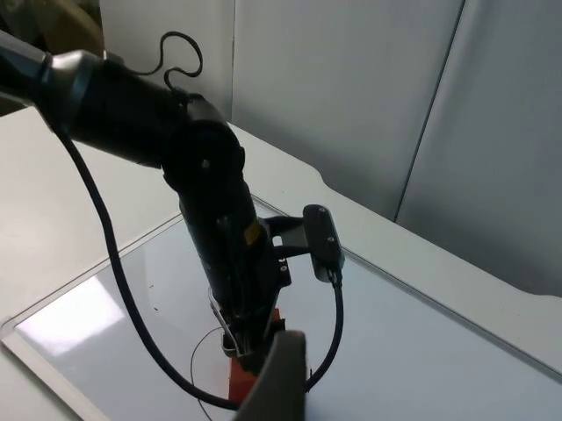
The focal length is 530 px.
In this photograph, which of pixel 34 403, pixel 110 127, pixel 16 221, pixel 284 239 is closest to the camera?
pixel 110 127

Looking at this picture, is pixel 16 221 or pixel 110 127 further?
pixel 16 221

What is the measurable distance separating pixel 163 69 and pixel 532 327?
2.783 ft

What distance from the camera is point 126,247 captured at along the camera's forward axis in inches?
28.36

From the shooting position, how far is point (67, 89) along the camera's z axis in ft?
1.02

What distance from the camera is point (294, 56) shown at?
35.10 inches

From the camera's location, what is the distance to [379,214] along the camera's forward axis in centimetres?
92.9

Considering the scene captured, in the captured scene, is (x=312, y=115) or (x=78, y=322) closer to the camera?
(x=78, y=322)

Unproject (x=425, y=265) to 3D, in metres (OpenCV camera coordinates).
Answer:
(0.207, 0.056, 0.763)

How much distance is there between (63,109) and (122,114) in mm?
32

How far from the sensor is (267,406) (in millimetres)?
83

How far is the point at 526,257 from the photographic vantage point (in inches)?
30.95

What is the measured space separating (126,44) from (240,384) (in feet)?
2.95

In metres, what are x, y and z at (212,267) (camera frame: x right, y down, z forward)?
(-0.054, 0.033, 0.423)

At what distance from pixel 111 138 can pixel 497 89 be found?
54.9 cm

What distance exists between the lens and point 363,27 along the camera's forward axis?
78.4 cm

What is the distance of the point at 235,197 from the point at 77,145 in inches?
23.83

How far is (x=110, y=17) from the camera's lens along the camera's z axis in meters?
1.17

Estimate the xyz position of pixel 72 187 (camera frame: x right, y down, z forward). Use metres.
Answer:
(-0.312, -0.058, 0.809)

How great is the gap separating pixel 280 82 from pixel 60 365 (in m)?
0.59

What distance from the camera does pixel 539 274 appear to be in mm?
786

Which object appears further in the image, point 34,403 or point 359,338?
point 359,338

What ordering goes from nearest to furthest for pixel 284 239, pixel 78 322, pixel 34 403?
pixel 284 239
pixel 34 403
pixel 78 322
